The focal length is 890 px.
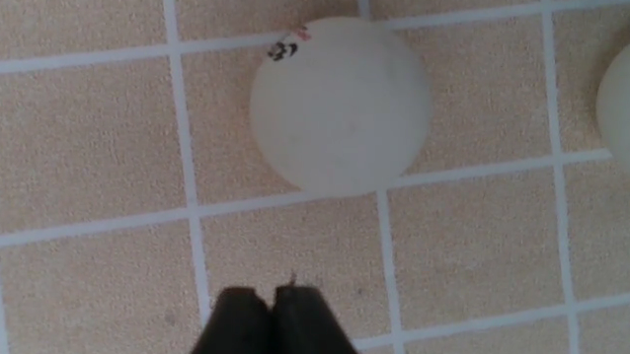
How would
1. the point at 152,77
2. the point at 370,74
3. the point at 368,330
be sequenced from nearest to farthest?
the point at 370,74, the point at 152,77, the point at 368,330

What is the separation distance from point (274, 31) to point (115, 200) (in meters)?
0.055

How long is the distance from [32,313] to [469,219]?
4.29 inches

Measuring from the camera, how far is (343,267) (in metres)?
0.222

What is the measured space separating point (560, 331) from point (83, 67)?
139 millimetres

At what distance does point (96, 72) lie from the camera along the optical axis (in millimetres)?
200

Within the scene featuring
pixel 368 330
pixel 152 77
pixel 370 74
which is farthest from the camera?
pixel 368 330

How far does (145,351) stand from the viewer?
0.211 metres

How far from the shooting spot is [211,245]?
21.2 cm

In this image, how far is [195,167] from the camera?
209 mm

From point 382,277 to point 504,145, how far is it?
0.149 feet

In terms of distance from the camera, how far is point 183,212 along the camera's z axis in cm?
20.9

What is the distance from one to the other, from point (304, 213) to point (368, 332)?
35mm

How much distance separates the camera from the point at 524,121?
23.0cm

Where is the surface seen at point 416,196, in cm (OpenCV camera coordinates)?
(2.5, 0.5, 22.5)

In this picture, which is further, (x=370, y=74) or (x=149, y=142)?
(x=149, y=142)

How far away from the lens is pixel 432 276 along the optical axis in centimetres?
22.9

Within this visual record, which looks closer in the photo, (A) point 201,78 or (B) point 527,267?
(A) point 201,78

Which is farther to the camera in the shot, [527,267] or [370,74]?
[527,267]

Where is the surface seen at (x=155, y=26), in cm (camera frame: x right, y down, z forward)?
(-3.7, -3.5, 20.2)

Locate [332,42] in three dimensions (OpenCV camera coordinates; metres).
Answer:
(0.004, -0.028, 0.183)

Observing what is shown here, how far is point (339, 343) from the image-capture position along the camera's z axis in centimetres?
9.9
